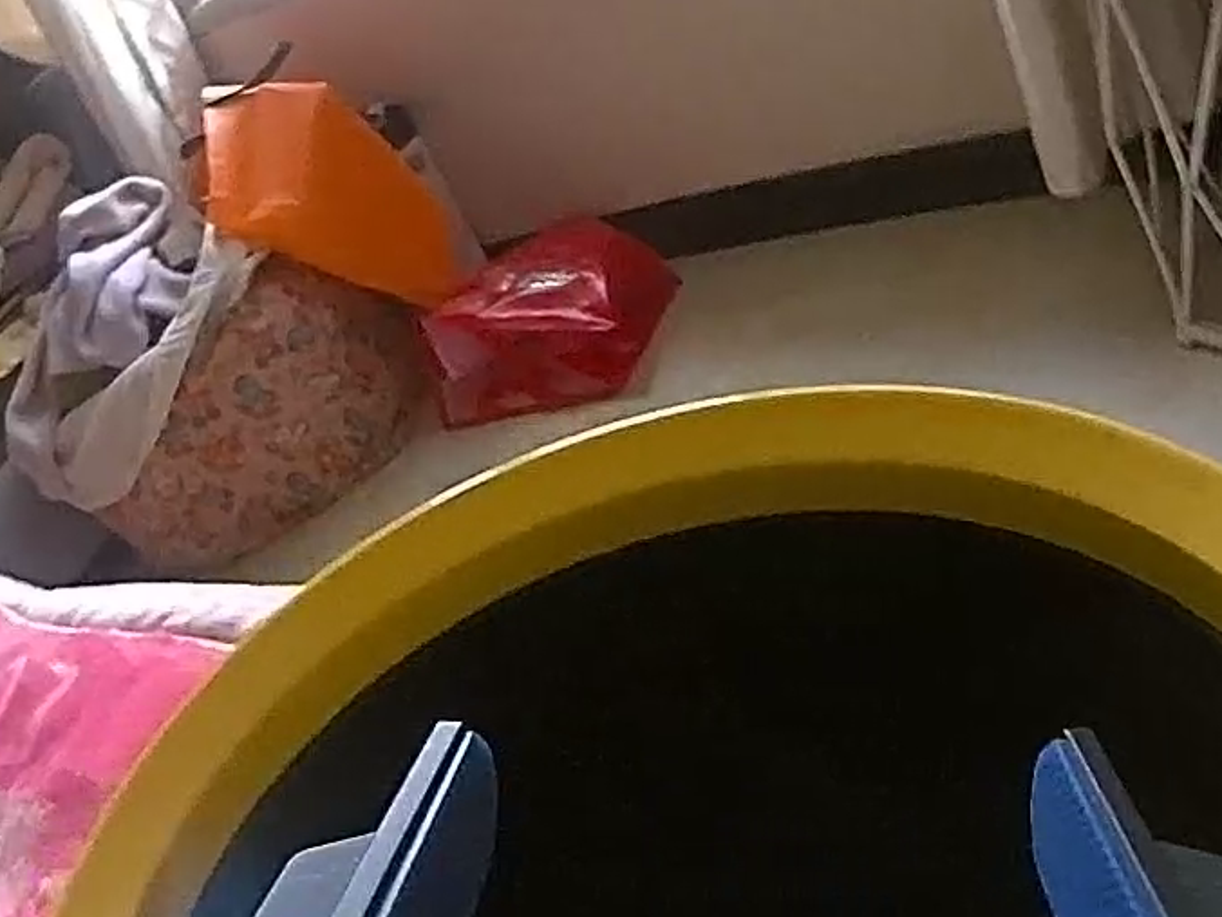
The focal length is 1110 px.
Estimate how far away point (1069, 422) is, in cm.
21.2
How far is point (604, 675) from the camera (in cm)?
24.9
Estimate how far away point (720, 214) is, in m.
1.571
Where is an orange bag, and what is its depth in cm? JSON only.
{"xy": [304, 181], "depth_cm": 136.8}
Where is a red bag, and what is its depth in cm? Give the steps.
Pixel: (555, 321)
Edge pixels: (427, 347), (676, 287)
Apparent size = sqrt((676 - 427)^2 + (347 - 287)^2) = 256 px
Actual size ≈ 36.0 cm
Depth = focal length * actual size / apparent size = 1110 * 36.0 / 256 = 156.1 cm
